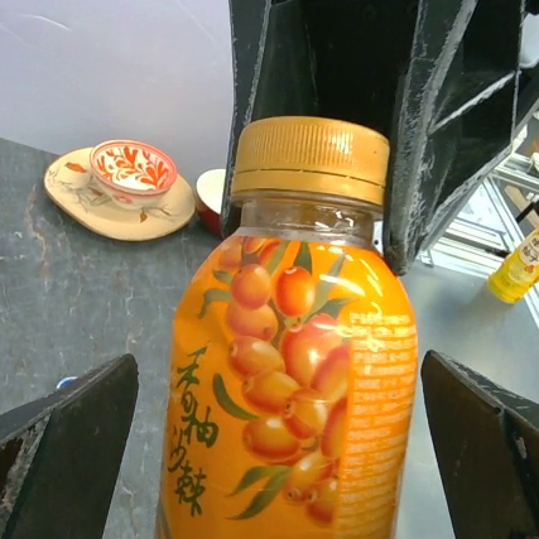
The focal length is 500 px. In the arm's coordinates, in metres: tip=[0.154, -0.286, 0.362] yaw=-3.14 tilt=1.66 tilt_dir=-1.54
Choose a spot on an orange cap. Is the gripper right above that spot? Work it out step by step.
Orange cap: at (285, 152)
Spot straight below the gripper: (278, 360)
Offset right in the image: about -0.018 m
Offset up in the image: about 0.009 m
Image right, in the arm's axes = (cos(yaw), sin(yaw)) = (cos(-3.14), sin(-3.14)) = (-1.000, -0.002)
Image up, in the arm's axes = (-sin(yaw), cos(yaw)) = (0.002, -1.000)
Move = offset right * image right + offset up * image up = -0.018 * (-1.000, -0.002) + 0.009 * (0.002, -1.000) = (0.018, -0.009) m
New position = tip + move = (0.154, -0.286) + (0.018, -0.009) = (0.172, -0.295) m
Length of the move = sqrt(0.018^2 + (-0.009)^2) = 0.02012 m
Lined up (within 0.02 m)? 0.02012 >= 0.02, so no
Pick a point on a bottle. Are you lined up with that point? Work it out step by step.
Bottle: at (294, 362)
Spot straight below the gripper: (278, 360)
Offset right in the image: about -0.009 m (as if seen from straight overhead; perspective puts the point's pixel right of the landing spot)
Offset up in the image: about -0.031 m
Image right, in the arm's axes = (cos(yaw), sin(yaw)) = (cos(-3.14), sin(-3.14)) = (-1.000, -0.002)
Image up, in the arm's axes = (-sin(yaw), cos(yaw)) = (0.002, -1.000)
Move = offset right * image right + offset up * image up = -0.009 * (-1.000, -0.002) + (-0.031) * (0.002, -1.000) = (0.009, 0.031) m
New position = tip + move = (0.154, -0.286) + (0.009, 0.031) = (0.163, -0.255) m
Length of the move = sqrt(0.009^2 + 0.031^2) = 0.032 m
Lined up (within 0.02 m)? 0.032 >= 0.02, so no
